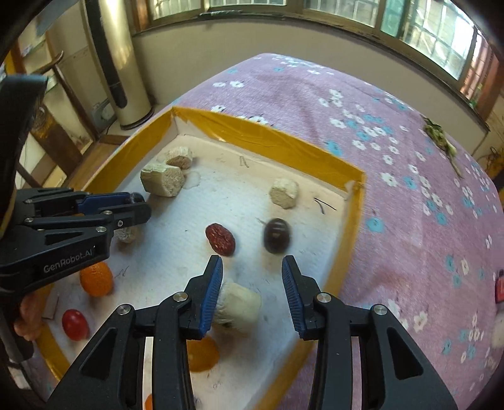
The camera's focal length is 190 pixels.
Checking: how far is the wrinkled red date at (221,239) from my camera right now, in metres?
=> 0.149 m
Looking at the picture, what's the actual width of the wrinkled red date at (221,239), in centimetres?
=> 1.9 cm
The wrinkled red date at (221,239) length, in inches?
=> 1.2 in
